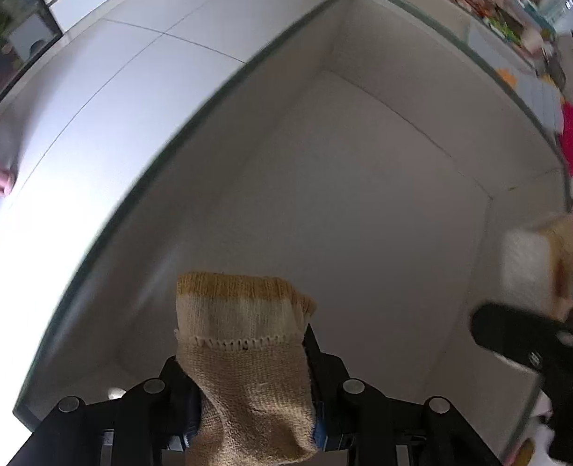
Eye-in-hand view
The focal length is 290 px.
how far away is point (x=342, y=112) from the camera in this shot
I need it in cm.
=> Approximately 21.4 centimetres.
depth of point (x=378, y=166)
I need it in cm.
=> Close to 20.8 centimetres.
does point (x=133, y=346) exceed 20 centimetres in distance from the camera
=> No
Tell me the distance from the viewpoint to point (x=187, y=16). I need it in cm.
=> It's about 85.0 centimetres away.
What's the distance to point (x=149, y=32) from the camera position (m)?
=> Approximately 0.807 metres.
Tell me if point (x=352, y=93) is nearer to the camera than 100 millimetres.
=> No
